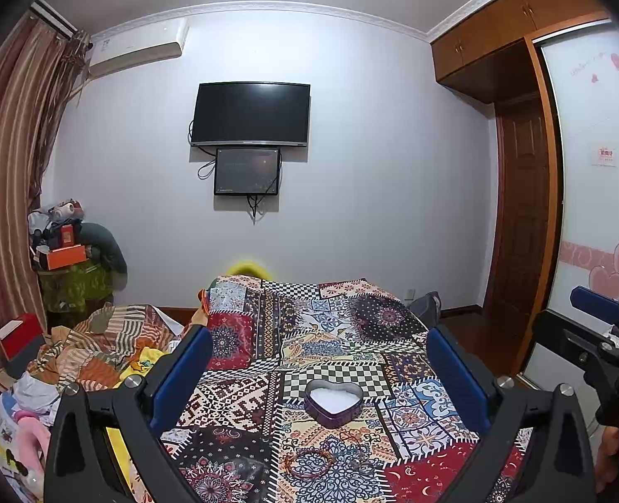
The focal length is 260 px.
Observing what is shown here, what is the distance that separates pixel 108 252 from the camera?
126.5cm

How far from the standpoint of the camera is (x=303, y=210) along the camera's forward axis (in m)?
1.607

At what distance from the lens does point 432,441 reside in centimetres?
26.2

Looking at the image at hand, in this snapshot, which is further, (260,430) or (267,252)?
(267,252)

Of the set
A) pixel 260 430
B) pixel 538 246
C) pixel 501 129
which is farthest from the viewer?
pixel 501 129

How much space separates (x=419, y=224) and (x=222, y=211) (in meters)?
1.379

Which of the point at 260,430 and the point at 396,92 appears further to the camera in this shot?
the point at 396,92

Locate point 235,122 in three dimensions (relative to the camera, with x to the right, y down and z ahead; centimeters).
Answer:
(-45.0, -77.9, 135.9)

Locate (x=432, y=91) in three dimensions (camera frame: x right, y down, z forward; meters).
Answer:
(0.970, -1.294, 1.576)

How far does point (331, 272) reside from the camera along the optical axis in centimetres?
172.3

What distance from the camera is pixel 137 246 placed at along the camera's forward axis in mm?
1445

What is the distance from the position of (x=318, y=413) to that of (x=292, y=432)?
0.051m

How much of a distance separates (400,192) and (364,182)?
0.284m

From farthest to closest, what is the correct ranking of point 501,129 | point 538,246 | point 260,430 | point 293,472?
point 501,129
point 538,246
point 260,430
point 293,472

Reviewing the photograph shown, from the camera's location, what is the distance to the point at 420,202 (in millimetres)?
1728

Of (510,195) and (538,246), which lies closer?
(538,246)

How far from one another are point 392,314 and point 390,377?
0.437 m

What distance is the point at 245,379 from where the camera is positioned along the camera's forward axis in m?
0.437

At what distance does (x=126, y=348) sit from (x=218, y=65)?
172.8cm

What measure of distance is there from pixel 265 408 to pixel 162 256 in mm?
1455

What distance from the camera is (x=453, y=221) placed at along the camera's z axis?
5.928 feet

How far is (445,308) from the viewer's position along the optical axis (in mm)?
1980

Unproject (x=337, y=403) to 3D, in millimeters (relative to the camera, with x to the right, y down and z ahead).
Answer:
(44, 249, 363)
